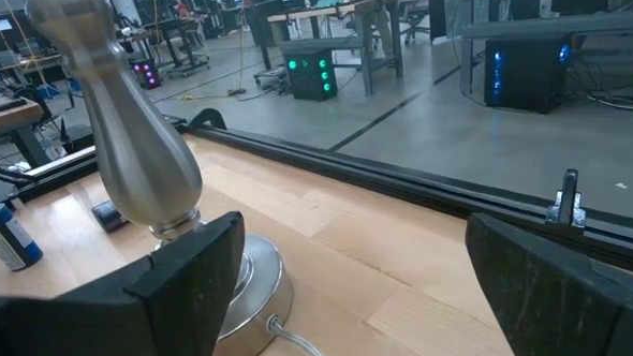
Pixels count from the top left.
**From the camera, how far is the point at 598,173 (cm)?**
The distance between the lens and the point at 598,173 is 147.5 cm.

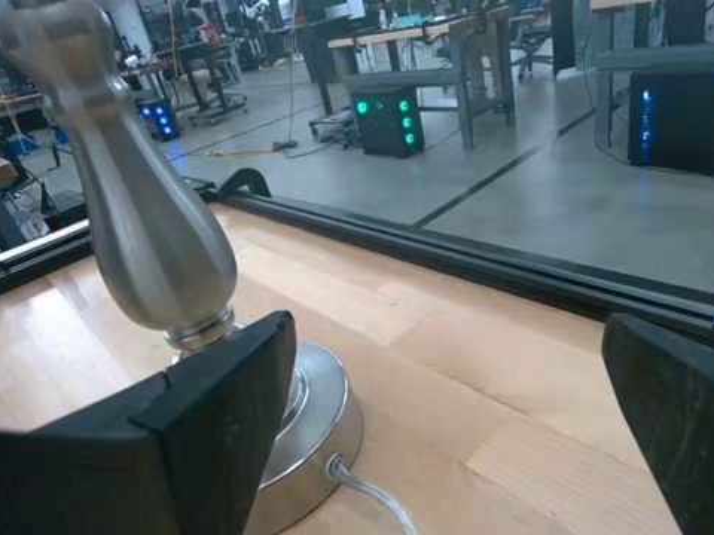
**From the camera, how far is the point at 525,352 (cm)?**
The distance between the lens and the point at 525,352 is 31.4 cm.

